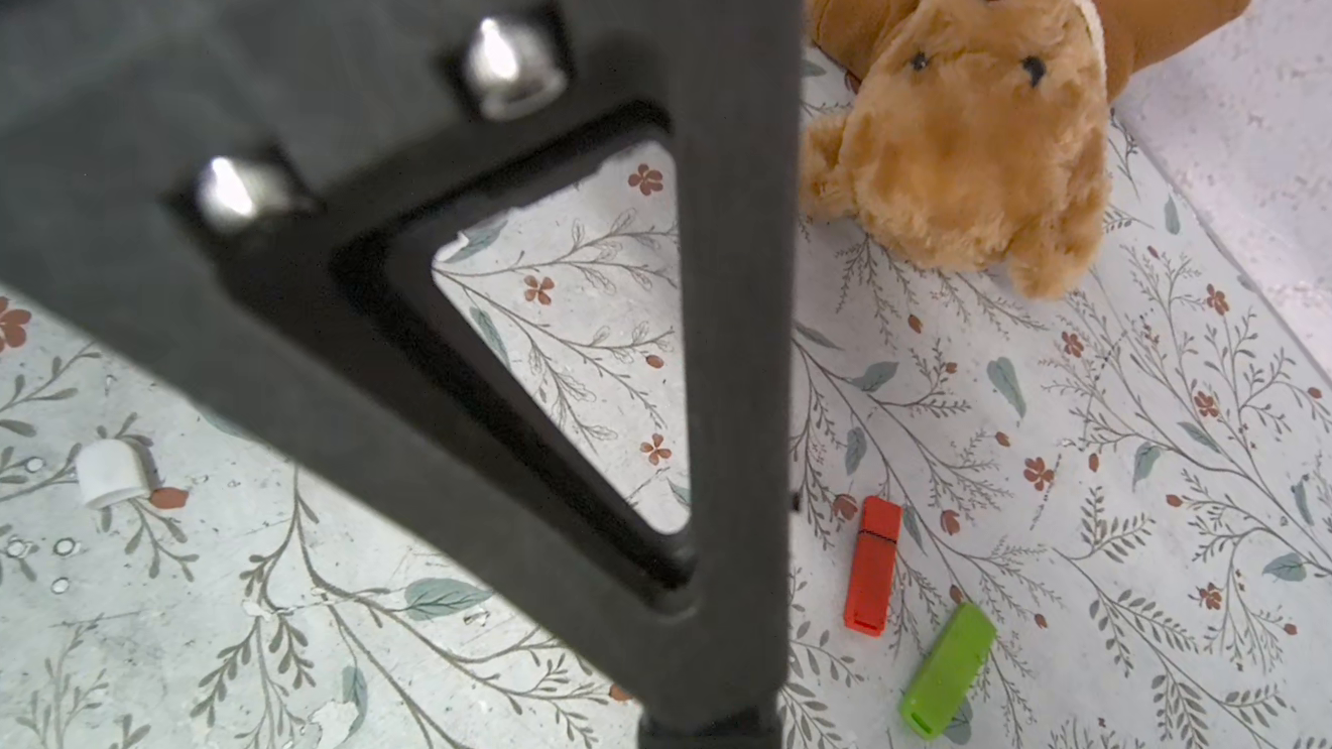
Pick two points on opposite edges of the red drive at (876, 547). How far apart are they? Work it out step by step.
Real span ≈ 5.5 cm
Endpoints: (864, 632), (883, 499)
Span in the image = √((883 - 864)² + (632 - 499)²) = 134 px
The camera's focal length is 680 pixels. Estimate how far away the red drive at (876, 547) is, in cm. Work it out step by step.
Distance from the camera = focal length × real span / span in the image = 680 × 5.5 / 134 = 27.9 cm
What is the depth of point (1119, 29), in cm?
32.4
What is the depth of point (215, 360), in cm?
5.1
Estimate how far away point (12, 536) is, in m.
0.218
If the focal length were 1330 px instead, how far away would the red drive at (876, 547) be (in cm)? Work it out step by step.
Distance from the camera = focal length × real span / span in the image = 1330 × 5.5 / 134 = 54.6 cm
